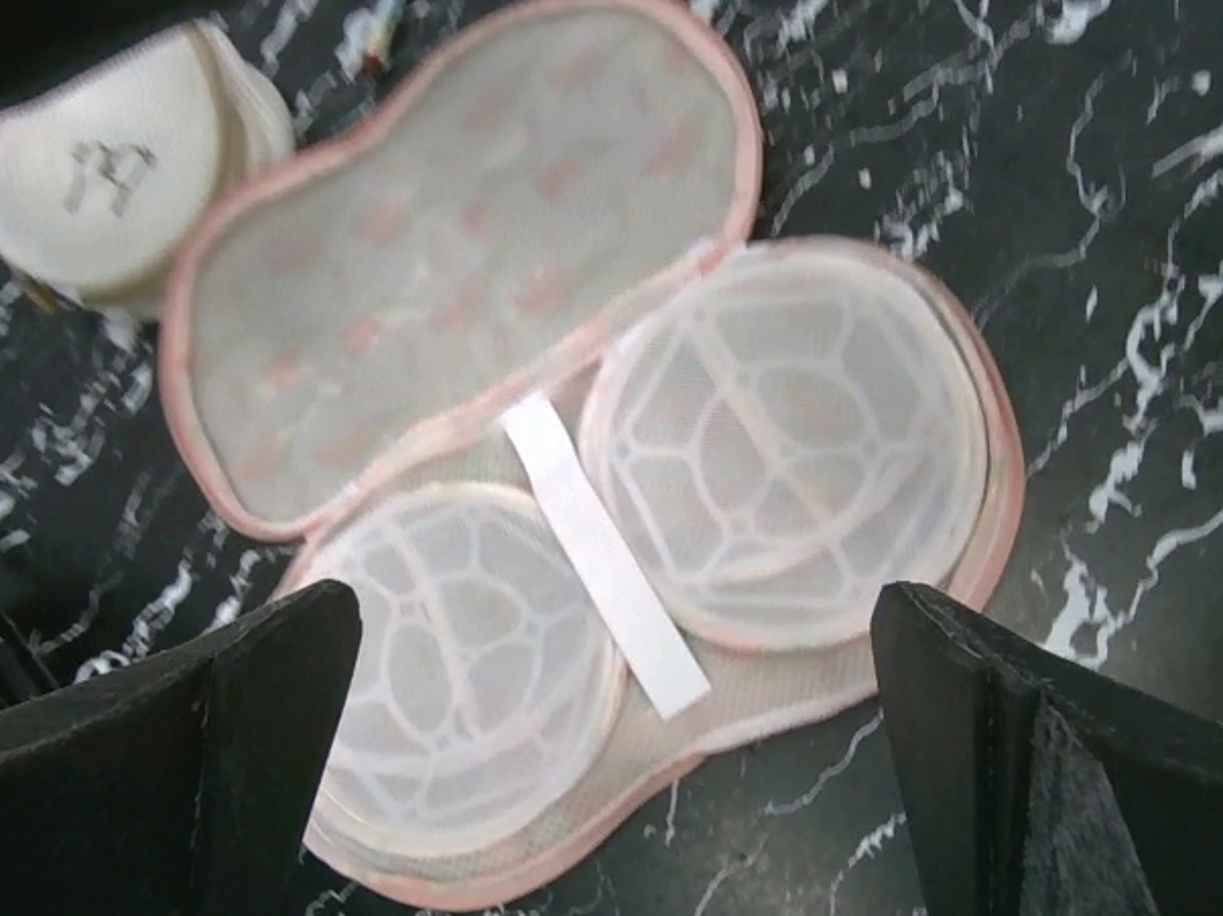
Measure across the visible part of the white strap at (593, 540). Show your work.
True size: about 14.0 cm
Opposite edges: (516, 404), (687, 706)
Size in pixels = sqrt((687 - 516)^2 + (706 - 404)^2) = 347 px
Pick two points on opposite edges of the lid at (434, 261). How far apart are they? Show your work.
True size: about 31.3 cm
Opposite edges: (179, 443), (729, 53)
Size in pixels = sqrt((729 - 179)^2 + (443 - 53)^2) = 674 px
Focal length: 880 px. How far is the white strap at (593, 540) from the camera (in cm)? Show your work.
Depth = focal length * true size / size in pixels = 880 * 14.0 / 347 = 35.5 cm
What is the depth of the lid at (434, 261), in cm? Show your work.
Depth = focal length * true size / size in pixels = 880 * 31.3 / 674 = 40.9 cm
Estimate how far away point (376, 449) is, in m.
0.400
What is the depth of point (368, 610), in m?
0.371
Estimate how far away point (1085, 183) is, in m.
0.331
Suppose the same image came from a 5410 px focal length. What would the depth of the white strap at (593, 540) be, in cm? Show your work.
Depth = focal length * true size / size in pixels = 5410 * 14.0 / 347 = 218.3 cm
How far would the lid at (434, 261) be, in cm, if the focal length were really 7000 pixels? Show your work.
Depth = focal length * true size / size in pixels = 7000 * 31.3 / 674 = 325.1 cm
